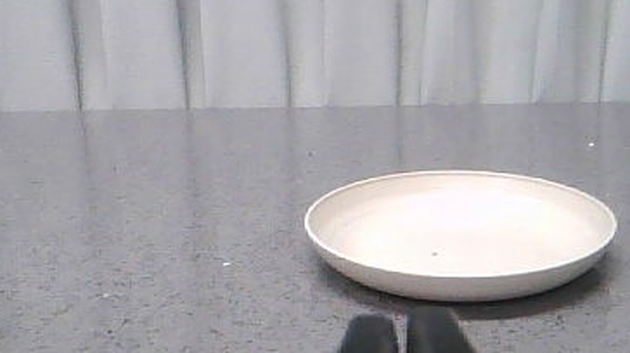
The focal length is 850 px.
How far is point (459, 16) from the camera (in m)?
0.99
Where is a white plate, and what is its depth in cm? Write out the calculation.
Location: (438, 234)
Edges: (310, 236), (613, 236)
Span in the image = 613 - 310 = 303 px
Physical span: about 18.8 cm
Depth = focal length * physical span / span in the image = 850 * 18.8 / 303 = 52.7 cm
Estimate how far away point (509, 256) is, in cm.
53.5
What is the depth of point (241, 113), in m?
0.98
